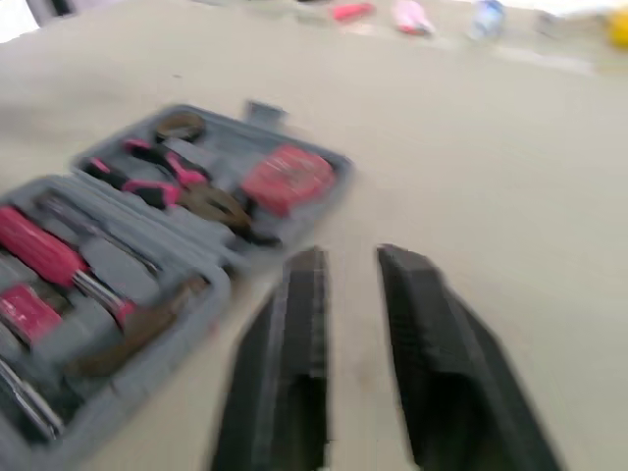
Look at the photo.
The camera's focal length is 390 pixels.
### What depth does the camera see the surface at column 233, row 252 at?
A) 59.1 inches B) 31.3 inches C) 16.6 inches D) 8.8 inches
D)

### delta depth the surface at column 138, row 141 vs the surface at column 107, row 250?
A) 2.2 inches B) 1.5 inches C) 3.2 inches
C)

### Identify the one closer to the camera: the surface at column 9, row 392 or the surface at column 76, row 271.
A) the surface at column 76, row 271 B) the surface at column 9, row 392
B)

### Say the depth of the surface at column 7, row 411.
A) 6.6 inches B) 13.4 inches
A)

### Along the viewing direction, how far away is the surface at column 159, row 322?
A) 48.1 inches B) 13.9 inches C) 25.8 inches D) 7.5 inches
D)

